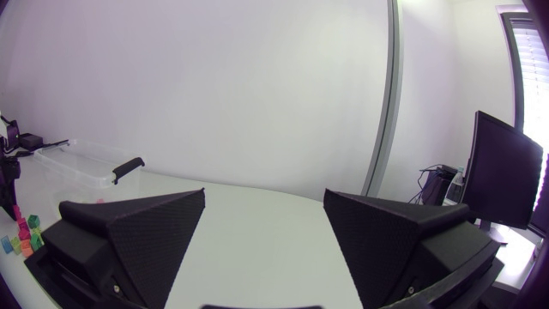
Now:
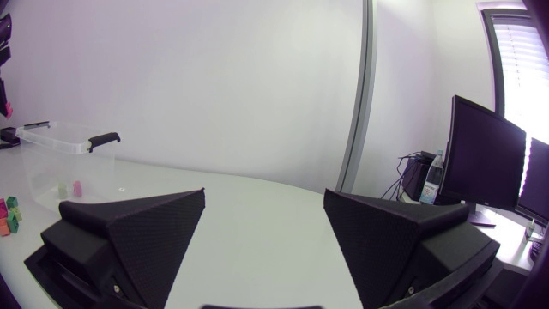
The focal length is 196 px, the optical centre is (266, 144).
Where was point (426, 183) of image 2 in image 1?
[445, 200]
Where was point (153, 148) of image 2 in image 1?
[174, 158]
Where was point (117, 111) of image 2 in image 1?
[137, 120]
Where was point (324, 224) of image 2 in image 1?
hidden
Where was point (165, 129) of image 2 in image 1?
[187, 140]
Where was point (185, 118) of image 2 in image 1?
[208, 129]
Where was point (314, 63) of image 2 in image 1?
[339, 72]
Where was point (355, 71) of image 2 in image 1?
[381, 81]
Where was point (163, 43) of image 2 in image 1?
[183, 51]
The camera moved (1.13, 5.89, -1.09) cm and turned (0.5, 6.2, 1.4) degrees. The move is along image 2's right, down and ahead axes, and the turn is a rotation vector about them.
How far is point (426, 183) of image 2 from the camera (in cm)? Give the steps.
Same point in image 1: (445, 200)
Lens distortion: too large to triangulate
Depth by eye ≈ 63.4 cm
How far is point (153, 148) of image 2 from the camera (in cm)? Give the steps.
Same point in image 1: (174, 158)
Lens distortion: too large to triangulate
Depth by eye ≈ 70.4 cm
